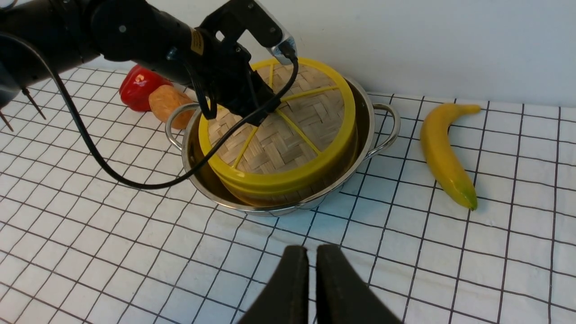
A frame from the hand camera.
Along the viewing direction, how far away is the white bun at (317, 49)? Not in view.
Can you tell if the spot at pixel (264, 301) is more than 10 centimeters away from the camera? No.
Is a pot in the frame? Yes.
